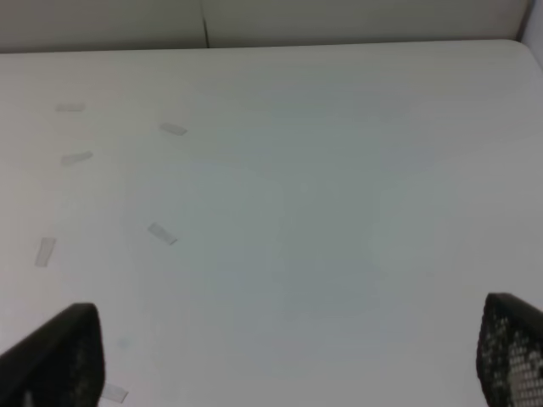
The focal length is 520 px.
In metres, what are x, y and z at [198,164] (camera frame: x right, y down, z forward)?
(-0.075, -0.040, 0.522)

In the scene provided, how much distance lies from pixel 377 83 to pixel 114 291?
378 millimetres

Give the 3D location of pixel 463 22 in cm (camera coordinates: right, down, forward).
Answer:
(23.8, -22.8, 65.3)

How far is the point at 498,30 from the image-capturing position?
0.66m

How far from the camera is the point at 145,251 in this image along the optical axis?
451 mm

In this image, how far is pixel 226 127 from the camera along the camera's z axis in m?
0.56

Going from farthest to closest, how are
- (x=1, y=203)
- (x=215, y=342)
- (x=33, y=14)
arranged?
(x=33, y=14), (x=1, y=203), (x=215, y=342)

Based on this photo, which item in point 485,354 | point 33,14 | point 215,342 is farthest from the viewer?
point 33,14

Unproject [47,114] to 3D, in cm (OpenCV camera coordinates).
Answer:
(-25.1, -10.0, 57.8)

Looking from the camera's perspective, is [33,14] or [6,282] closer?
[6,282]

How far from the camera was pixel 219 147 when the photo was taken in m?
0.54

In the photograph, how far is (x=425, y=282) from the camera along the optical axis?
42.0cm

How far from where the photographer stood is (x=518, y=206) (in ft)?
1.55

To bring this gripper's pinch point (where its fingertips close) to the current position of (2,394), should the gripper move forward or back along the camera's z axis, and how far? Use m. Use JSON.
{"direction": "back", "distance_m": 0.040}

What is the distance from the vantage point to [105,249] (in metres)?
0.45

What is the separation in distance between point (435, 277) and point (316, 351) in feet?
0.39

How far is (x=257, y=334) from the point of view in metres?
0.39

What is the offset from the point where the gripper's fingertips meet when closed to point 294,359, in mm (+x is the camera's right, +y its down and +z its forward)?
(13, 84, 259)

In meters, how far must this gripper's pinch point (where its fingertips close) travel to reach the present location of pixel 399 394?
0.27

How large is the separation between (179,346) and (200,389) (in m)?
0.04

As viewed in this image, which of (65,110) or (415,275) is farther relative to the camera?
(65,110)

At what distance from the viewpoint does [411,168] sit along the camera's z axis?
51.3cm

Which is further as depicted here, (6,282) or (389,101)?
(389,101)

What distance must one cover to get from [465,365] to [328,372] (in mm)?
97

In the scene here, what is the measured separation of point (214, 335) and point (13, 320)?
158 millimetres

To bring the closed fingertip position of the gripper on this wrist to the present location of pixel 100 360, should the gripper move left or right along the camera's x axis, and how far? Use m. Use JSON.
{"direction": "left", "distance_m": 0.041}

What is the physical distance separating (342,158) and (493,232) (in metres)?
0.16
